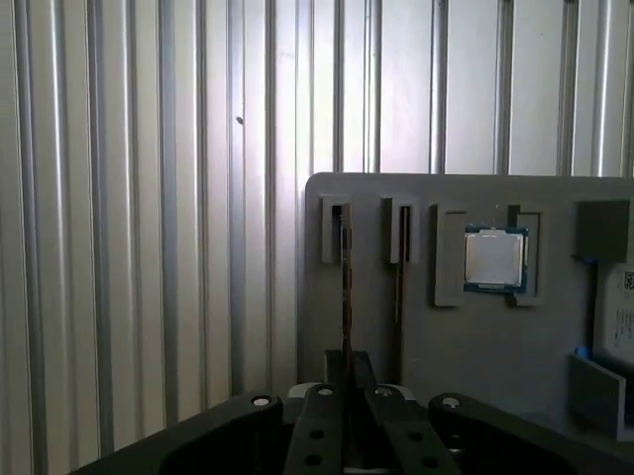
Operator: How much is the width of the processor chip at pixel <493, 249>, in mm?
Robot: around 32 millimeters
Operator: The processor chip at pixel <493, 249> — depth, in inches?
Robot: around 8.6 inches
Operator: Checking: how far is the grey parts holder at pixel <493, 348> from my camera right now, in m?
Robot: around 0.232 meters
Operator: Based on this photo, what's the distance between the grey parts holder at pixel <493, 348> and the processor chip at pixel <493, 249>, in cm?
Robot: around 6.1 centimeters
